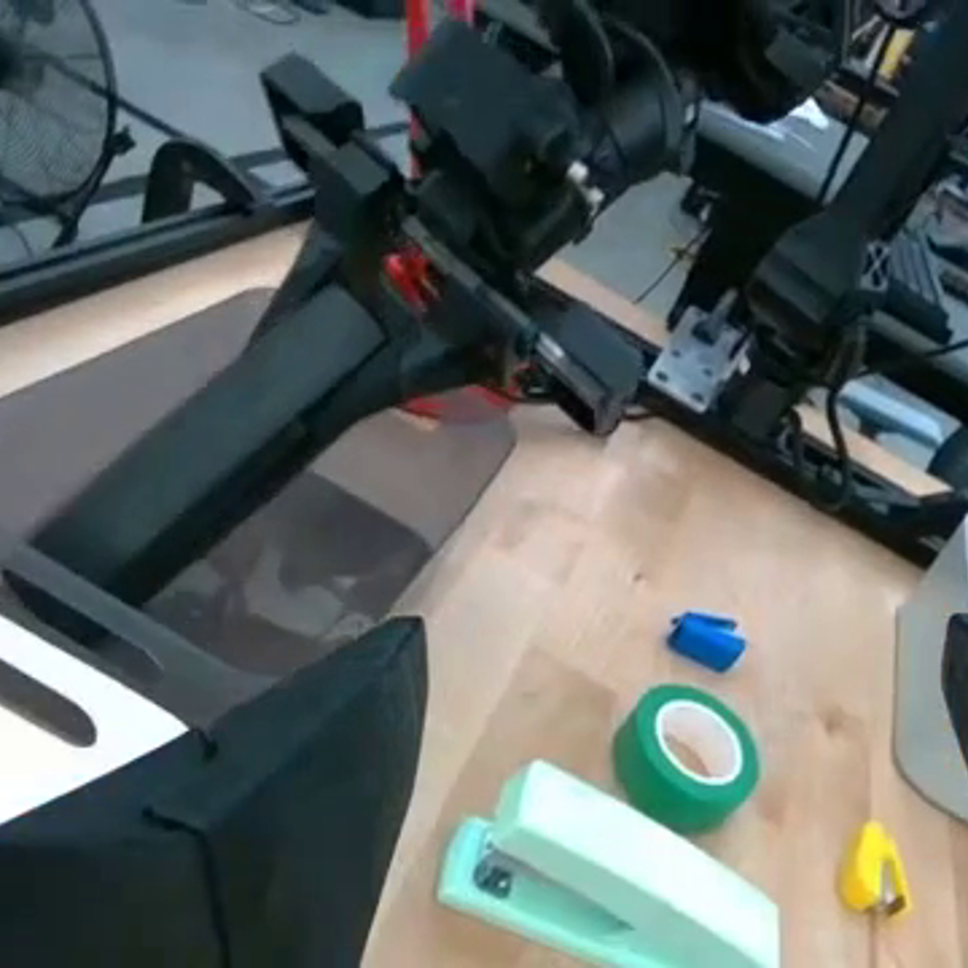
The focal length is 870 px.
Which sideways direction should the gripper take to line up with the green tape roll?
right
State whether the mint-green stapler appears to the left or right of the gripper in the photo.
left
